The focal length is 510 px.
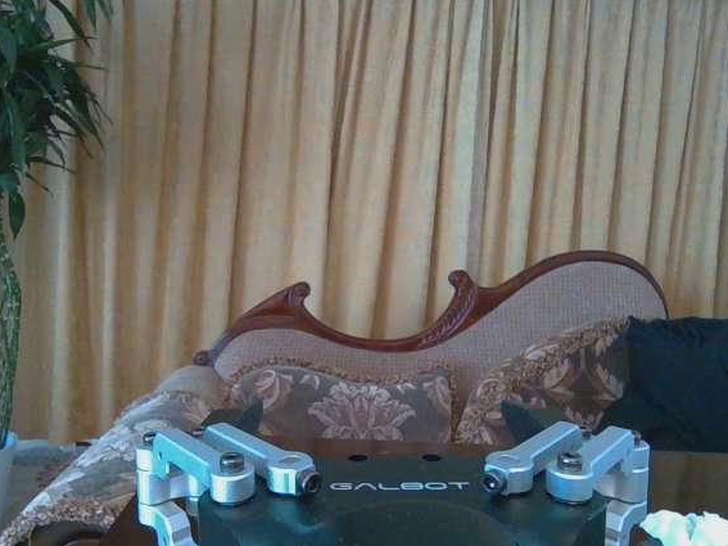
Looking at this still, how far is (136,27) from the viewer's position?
212.5 cm

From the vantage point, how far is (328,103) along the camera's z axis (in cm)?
220.9

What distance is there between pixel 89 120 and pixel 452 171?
144.5 centimetres

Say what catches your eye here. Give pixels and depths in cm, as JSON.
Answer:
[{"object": "paper scrap", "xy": [702, 538], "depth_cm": 38.0}]

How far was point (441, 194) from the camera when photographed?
7.520ft

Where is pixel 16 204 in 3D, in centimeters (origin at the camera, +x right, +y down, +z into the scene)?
(-114.7, -22.5, 165.2)

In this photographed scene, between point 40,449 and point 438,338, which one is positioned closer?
point 438,338

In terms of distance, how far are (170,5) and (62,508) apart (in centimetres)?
205.0

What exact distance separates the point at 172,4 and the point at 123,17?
208 mm

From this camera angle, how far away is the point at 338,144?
2245 mm

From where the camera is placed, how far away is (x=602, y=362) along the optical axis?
61.00 inches

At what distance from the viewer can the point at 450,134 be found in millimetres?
2279

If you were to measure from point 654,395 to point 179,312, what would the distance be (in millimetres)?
1826

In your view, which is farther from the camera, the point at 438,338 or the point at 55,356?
the point at 55,356

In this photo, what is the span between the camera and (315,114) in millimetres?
2216

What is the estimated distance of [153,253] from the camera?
219.0cm

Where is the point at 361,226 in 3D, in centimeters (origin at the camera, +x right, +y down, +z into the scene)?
(-1.2, -20.7, 228.7)

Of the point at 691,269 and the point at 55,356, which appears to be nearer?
the point at 55,356
